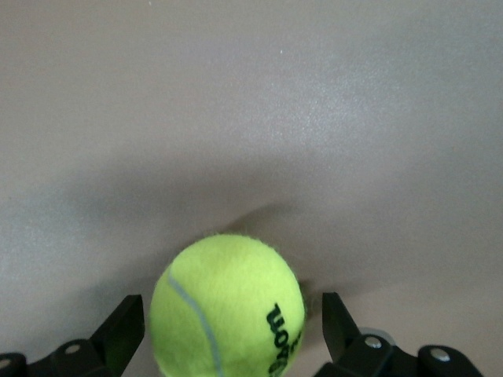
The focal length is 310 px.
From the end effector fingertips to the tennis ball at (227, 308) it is 5.7 cm.
